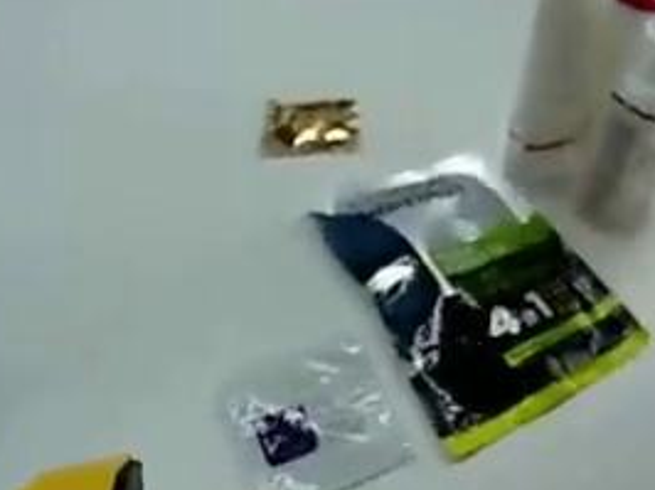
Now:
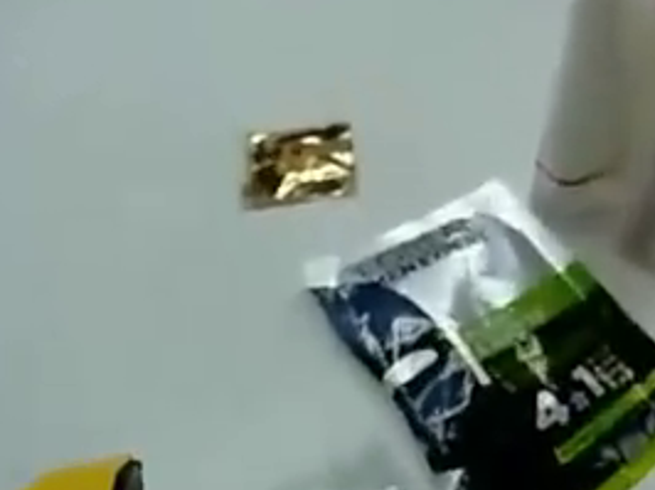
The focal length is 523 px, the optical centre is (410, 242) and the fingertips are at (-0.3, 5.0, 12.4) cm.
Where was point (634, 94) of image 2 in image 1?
[590, 77]
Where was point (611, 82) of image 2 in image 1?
[571, 66]
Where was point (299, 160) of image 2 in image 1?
[312, 123]
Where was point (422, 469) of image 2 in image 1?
[390, 358]
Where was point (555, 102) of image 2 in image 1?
[525, 79]
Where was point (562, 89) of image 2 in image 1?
[530, 68]
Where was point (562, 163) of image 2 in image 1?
[529, 130]
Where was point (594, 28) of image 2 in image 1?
[555, 17]
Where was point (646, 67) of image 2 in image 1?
[600, 53]
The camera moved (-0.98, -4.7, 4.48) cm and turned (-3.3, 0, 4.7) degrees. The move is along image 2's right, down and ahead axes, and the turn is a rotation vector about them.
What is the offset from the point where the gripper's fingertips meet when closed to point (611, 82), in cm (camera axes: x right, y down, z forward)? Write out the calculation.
In image 1: (571, 66)
Lens distortion: too large to triangulate
Estimated depth ≈ 19.4 cm
Right of the camera ≈ 8.2 cm
Down from the camera ≈ -6.5 cm
From the fingertips = (right, down, depth) - fingertips = (8.2, -6.5, 19.4) - (-0.3, 5.0, 12.4) = (8.5, -11.5, 7.0) cm
Between the fingers? no
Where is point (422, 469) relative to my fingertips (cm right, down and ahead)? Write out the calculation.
In image 1: (390, 358)
Lens distortion: too large to triangulate
Estimated depth ≈ 18.2 cm
Right of the camera ≈ 0.5 cm
Down from the camera ≈ 8.4 cm
From the fingertips = (right, down, depth) - fingertips = (0.5, 8.4, 18.2) - (-0.3, 5.0, 12.4) = (0.8, 3.4, 5.8) cm
Between the fingers? no
